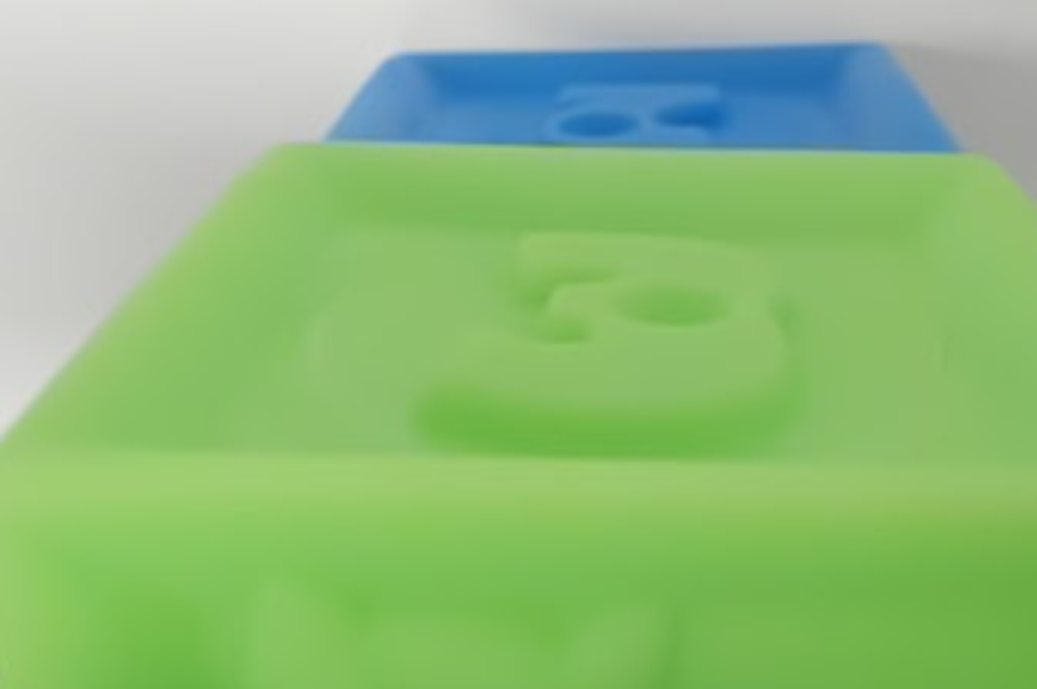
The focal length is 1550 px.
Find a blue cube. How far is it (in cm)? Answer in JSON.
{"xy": [801, 96], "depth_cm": 15.1}
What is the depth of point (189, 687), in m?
0.068
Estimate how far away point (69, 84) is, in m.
0.169
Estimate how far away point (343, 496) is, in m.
0.067
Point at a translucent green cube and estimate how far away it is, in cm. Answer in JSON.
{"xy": [527, 549], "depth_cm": 6.9}
